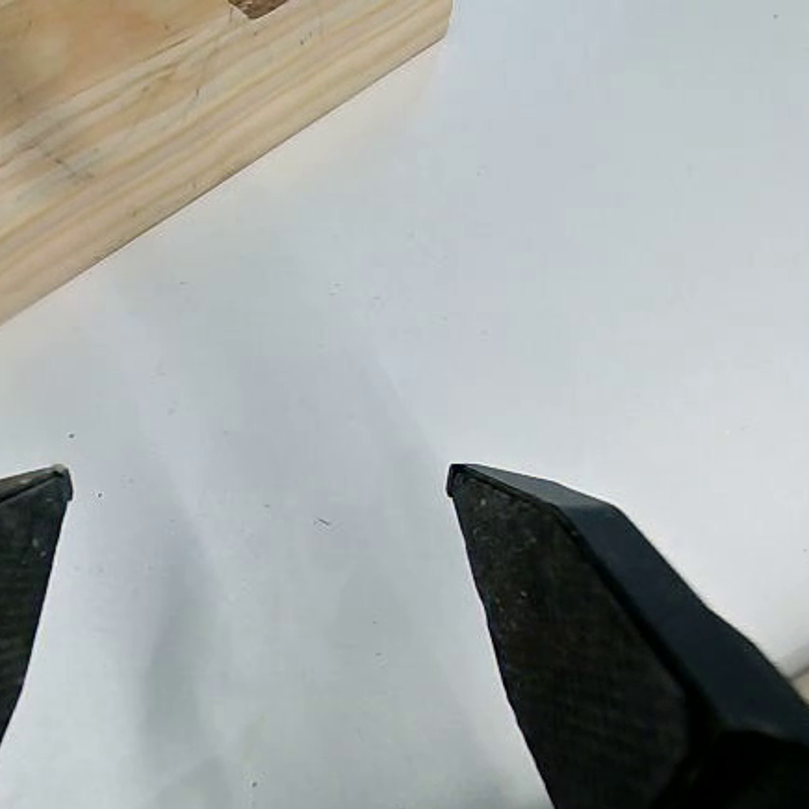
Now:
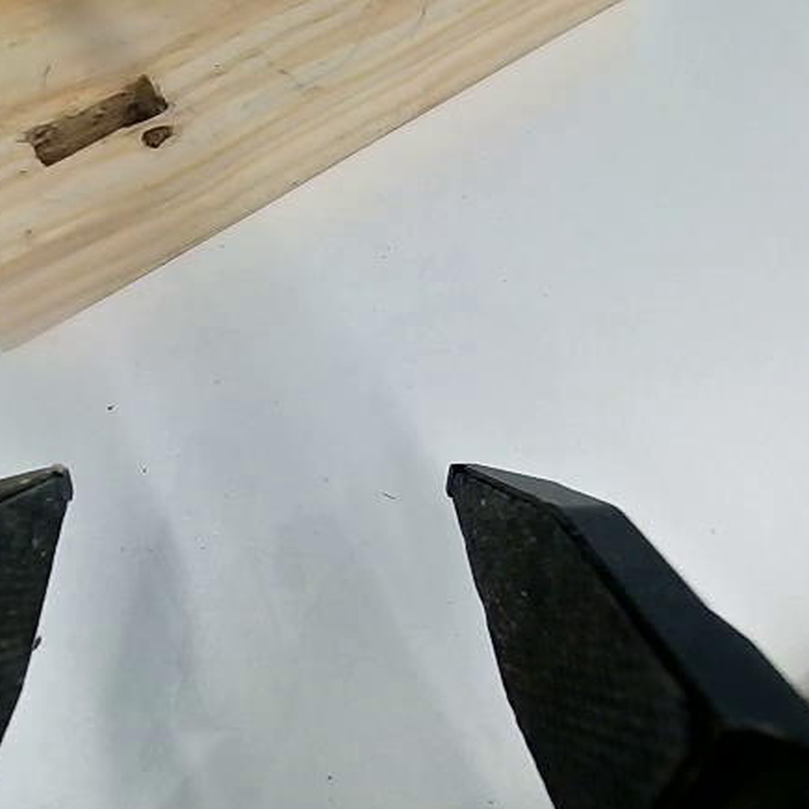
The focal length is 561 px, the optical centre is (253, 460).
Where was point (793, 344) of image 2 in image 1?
[710, 413]
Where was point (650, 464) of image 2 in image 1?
hidden
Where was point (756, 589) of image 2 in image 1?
hidden
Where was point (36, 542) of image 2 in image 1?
on the gripper
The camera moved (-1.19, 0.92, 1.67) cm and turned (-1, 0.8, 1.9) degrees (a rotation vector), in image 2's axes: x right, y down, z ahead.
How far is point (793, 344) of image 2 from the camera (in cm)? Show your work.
Match in image 1: (710, 413)
Lens distortion: small
Corrected for the turn = (710, 413) rotated by (1, -0.8, -1.9) degrees = (696, 389)
Parallax in x = 696 - 793 = -97 px
Pixels from centre = 696 - 253 = 443 px
Depth = (focal length · move right - pixels from centre · move ahead) / parallax = (561 · (-1.19) - 443 · 1.67) / (-97) = (-667.59 - 739.81) / (-97) = -1407.4 / (-97) = 14.5 cm
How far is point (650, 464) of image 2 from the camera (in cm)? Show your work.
Match in image 1: hidden, so can't triangulate
Depth ≈ 13.0 cm
